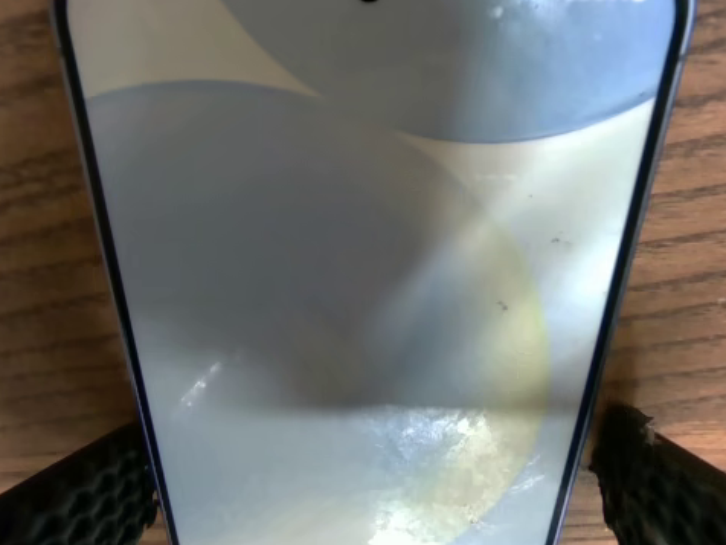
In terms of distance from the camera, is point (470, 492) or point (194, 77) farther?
point (470, 492)

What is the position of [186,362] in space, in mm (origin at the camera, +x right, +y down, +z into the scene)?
(-28, 14, 79)

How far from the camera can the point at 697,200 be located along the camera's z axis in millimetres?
76

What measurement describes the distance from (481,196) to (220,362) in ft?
0.156

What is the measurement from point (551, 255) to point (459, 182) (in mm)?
18

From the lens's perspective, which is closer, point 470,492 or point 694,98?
point 694,98

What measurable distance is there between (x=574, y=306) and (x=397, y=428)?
0.114 feet

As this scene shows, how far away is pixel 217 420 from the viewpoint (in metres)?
0.084

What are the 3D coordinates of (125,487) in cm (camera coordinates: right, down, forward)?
(-3.7, 3.3, 7.6)

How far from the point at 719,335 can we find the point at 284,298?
0.075m

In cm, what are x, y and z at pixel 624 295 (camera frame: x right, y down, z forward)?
(4.4, 0.4, 8.2)

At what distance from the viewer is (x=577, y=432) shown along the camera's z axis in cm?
8.8

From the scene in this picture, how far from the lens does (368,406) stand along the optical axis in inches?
3.22

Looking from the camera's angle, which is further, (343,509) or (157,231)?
(343,509)

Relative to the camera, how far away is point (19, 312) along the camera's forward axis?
85 mm

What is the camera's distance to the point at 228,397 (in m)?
0.082

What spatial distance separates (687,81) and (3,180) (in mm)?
102

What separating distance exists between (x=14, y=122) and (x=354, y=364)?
6.2 centimetres

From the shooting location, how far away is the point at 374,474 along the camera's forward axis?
0.288 feet

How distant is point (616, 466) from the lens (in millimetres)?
92

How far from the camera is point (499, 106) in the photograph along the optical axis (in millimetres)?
62
